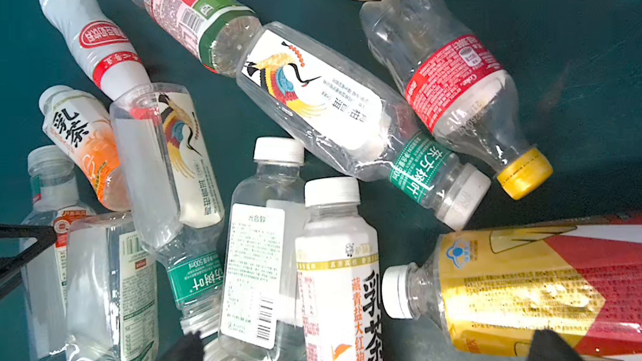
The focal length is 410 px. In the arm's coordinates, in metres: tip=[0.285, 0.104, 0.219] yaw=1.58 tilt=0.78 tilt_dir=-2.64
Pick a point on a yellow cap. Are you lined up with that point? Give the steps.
Yellow cap: pixel (530, 169)
Going straight down, the gripper lands at: (468, 270)
Offset right in the image ≈ 0.035 m
Offset up in the image ≈ 0.053 m
Image right, in the arm's axes = (cos(yaw), sin(yaw)) = (cos(1.58), sin(1.58)) = (-0.009, 1.000)
Image up, in the arm's axes = (-sin(yaw), cos(yaw)) = (-1.000, -0.009)
Move = offset right · image right + offset up · image up = 0.035 · (-0.009, 1.000) + 0.053 · (-1.000, -0.009) = (-0.053, 0.035) m
Goal = tip + move = (0.285, 0.104) + (-0.053, 0.035) = (0.232, 0.139) m
Distance to move = √((-0.053)² + 0.035²) = 0.064 m
Lined up (within 0.02 m)? 0.064 ≥ 0.02, so no
